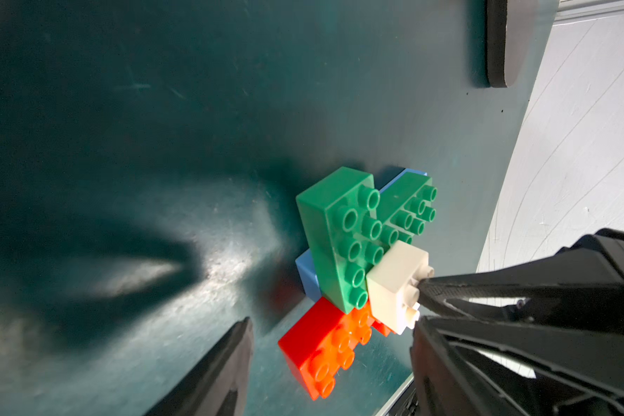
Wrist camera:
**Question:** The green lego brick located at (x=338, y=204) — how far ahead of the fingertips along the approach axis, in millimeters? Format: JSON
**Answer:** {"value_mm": 23}

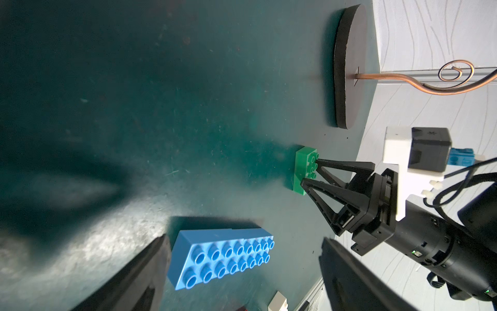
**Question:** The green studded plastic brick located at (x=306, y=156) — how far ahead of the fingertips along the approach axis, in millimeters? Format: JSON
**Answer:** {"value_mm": 153}

